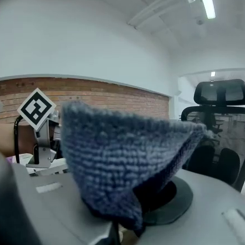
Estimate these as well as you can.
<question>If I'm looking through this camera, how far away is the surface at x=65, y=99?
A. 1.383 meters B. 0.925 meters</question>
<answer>B.</answer>
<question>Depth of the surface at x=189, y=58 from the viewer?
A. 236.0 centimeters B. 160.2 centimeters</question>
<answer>B.</answer>
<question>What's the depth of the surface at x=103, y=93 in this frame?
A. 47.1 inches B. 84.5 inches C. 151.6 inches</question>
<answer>A.</answer>
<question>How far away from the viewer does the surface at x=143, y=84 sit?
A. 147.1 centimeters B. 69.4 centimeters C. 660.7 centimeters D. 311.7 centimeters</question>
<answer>A.</answer>
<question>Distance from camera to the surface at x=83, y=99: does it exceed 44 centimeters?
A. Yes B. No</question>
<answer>A.</answer>
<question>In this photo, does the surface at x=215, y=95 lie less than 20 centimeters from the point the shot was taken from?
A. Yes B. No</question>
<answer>B.</answer>
